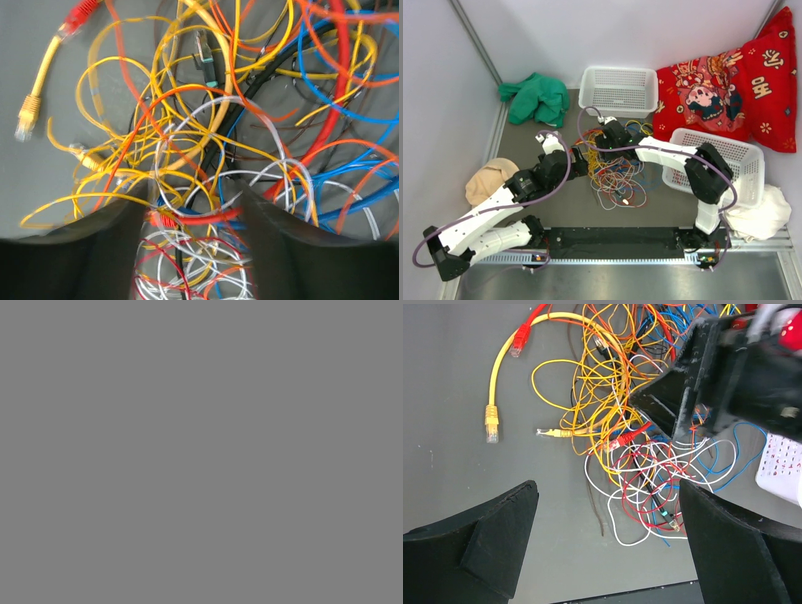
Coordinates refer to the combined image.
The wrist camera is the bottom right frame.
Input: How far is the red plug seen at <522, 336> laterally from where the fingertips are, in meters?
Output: For the red plug seen at <522, 336>: 0.101 meters to the left.
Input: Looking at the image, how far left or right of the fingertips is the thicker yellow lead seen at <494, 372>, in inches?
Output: Estimate: 5.3 inches to the left.
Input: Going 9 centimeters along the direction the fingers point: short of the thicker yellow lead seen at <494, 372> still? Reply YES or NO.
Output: YES
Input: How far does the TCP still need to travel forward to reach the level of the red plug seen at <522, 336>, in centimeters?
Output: Around 20.6 centimeters to go.
